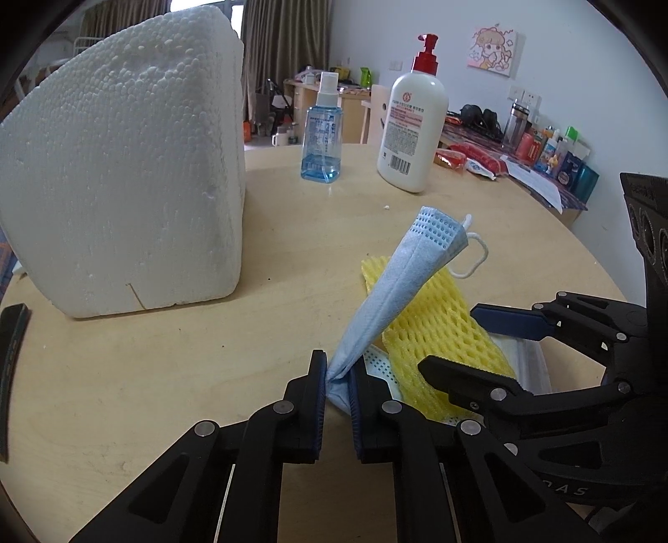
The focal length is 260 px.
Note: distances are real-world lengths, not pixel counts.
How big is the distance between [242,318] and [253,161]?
0.25 metres

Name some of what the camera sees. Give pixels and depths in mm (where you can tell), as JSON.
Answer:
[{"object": "yellow foam net", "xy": [434, 326]}, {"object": "blue spray bottle", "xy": [322, 138], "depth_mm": 239}, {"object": "round wooden table", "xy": [209, 355], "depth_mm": 128}, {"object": "big white styrofoam block", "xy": [125, 188], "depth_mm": 79}, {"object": "blue face mask", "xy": [407, 284], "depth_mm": 95}, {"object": "white pump bottle", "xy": [413, 125], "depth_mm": 222}]

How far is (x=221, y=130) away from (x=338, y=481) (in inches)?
6.54

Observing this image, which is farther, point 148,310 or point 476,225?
point 476,225

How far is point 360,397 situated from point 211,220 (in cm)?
10.3

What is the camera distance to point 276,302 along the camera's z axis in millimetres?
158

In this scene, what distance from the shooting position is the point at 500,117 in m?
0.84

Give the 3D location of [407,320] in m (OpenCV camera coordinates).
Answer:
(0.041, 0.017, 0.143)

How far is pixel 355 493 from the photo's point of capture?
0.09 metres

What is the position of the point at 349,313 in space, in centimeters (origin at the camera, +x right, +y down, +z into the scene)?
(0.8, 1.4, 15.8)

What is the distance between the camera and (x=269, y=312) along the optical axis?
0.500 feet

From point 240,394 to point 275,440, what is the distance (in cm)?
6.2

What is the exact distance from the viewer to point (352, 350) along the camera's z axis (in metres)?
0.10

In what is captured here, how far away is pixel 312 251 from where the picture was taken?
0.632 ft

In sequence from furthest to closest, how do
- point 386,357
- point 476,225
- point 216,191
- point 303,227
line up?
point 476,225 > point 303,227 > point 386,357 > point 216,191

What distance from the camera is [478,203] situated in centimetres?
29.8

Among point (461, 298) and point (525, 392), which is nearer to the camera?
point (525, 392)

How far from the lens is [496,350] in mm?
131
